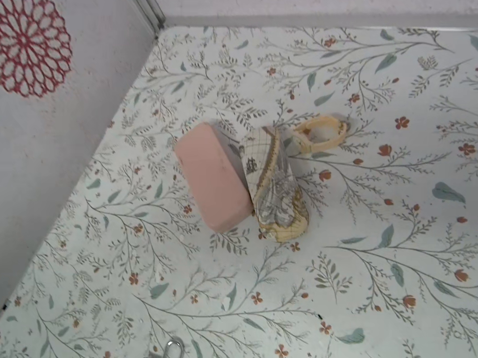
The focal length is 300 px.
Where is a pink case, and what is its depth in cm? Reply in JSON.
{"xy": [216, 186], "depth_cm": 41.1}
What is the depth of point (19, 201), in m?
0.58
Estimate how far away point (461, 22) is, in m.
0.39
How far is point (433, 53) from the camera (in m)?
0.39
